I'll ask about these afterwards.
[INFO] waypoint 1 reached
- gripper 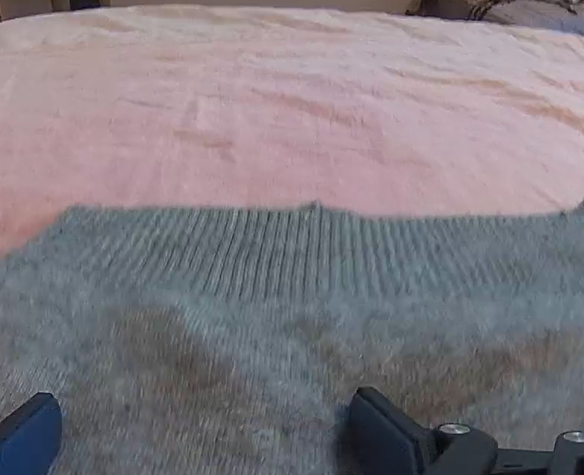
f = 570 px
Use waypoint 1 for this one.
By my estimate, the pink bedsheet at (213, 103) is 37.7 cm from the camera.
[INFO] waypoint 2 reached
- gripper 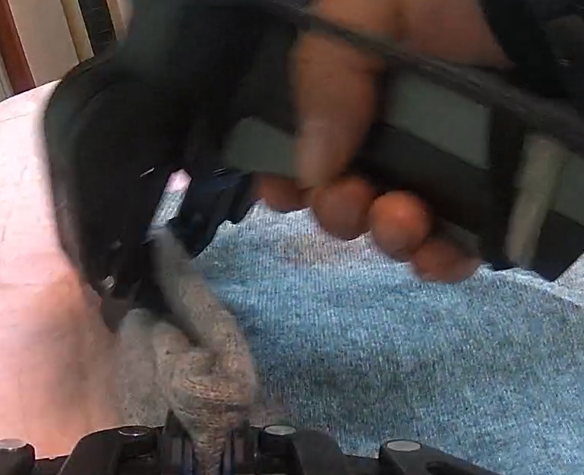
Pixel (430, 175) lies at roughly 13.1 cm from the camera.
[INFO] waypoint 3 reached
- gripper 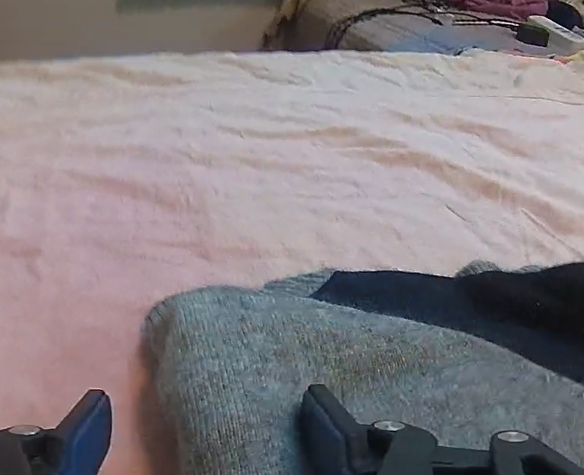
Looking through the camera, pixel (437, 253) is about 31.0 cm away.
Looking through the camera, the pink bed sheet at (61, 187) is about 33.5 cm away.
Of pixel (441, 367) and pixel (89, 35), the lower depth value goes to pixel (441, 367).
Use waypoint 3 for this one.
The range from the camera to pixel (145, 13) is 125.3 cm.
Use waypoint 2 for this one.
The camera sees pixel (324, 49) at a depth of 12.1 cm.
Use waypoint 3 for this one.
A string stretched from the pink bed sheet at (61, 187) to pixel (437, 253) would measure 22.8 cm.
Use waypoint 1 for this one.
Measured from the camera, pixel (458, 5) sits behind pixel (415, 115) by 72.2 cm.
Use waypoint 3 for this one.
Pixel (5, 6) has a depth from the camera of 112.0 cm.
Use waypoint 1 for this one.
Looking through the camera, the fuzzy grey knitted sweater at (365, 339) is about 18.0 cm away.
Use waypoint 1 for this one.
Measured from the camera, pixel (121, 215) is 23.7 cm away.
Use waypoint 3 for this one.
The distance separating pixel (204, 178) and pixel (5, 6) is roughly 108.4 cm.
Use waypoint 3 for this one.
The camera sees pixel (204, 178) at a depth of 35.8 cm.
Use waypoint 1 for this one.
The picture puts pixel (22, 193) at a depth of 27.1 cm.
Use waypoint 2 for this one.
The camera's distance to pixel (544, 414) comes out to 17.7 cm.
